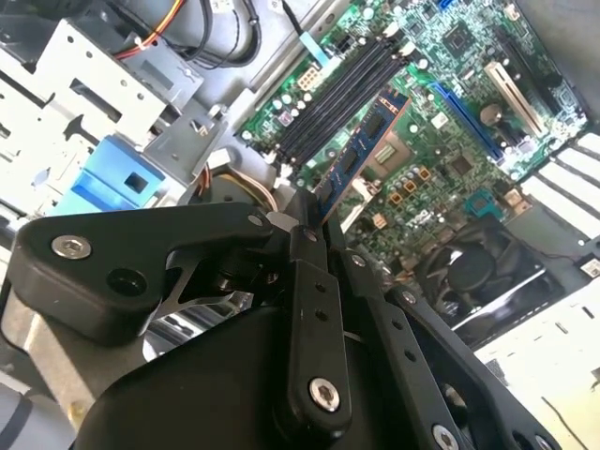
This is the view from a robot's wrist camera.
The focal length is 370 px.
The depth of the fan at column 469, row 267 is 33 centimetres.
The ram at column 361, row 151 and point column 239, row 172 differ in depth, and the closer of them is the ram at column 361, row 151.
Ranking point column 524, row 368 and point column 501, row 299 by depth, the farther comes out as point column 524, row 368.
